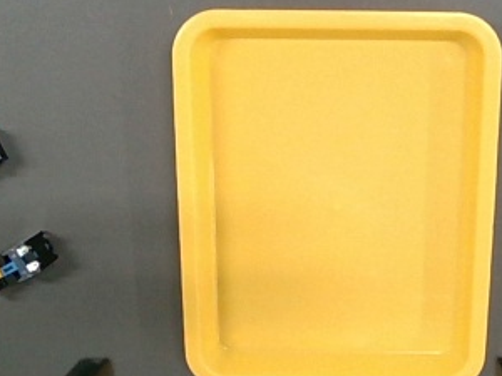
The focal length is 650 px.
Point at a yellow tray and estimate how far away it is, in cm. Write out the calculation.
Pixel: (333, 203)
Edges: (178, 202), (494, 202)
Size in the image = 494 - 178 = 316 px
Real size ~ 26.5 cm
Distance from the camera = focal length * real size / size in the image = 650 * 26.5 / 316 = 54.5 cm
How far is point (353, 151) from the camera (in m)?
0.560
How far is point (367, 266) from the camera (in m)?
0.580
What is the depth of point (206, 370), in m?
0.575
